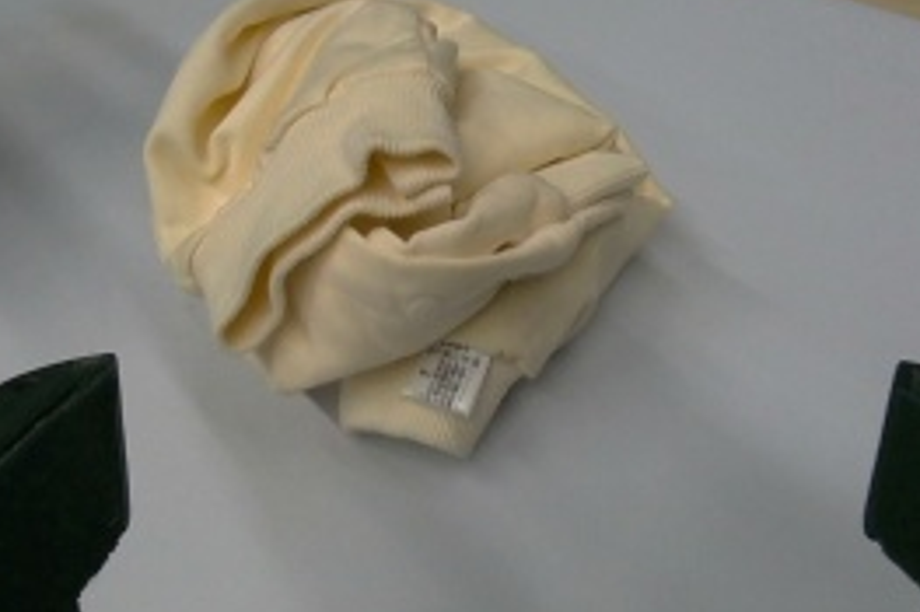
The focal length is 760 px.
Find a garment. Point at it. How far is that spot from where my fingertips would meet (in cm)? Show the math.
Where the fingertips would meet: at (478, 365), depth ≈ 11.2 cm
Garment: at (407, 201), depth ≈ 18.5 cm
Ahead = object depth - fingertip depth = 18.5 - 11.2 = 7.3 cm
Right of the fingertips ≈ -1.1 cm
Down from the fingertips ≈ -3.6 cm
Distance = √(ahead² + right² + down²) = √(7.3² + (-1.1)² + (-3.6)²) = 8.2 cm
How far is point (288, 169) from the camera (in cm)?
19.6
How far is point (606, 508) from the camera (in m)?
0.203
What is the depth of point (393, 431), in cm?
20.8
